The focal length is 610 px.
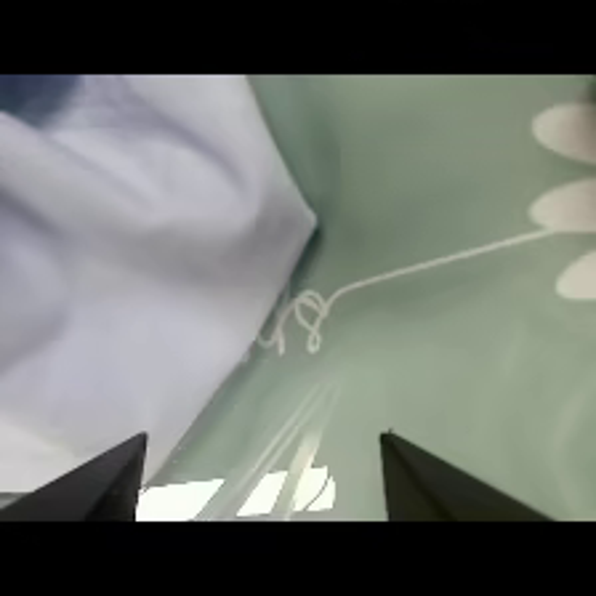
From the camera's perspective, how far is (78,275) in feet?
0.809

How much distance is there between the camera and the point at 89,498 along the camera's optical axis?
0.145 meters

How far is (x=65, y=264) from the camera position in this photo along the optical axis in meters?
0.245

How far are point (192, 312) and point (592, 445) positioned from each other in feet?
0.473

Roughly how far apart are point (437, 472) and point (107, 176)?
0.154 metres

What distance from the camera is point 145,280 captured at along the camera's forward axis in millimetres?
240

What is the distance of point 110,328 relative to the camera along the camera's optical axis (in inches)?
9.86

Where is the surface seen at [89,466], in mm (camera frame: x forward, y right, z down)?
(163, -45, 36)

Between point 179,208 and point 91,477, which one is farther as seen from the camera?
point 179,208

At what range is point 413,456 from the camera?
0.570ft

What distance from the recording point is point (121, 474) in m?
0.165

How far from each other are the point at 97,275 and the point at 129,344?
31 millimetres

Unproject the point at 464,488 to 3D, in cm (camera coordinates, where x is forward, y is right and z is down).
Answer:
(15.0, 5.0, 3.9)

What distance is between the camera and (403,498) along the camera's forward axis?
0.176 meters

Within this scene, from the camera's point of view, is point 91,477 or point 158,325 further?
point 158,325

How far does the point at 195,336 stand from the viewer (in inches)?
9.41

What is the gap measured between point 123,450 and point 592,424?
0.143m

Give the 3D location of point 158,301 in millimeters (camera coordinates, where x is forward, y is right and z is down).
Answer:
(242, -40, -12)

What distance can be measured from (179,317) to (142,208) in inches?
1.75
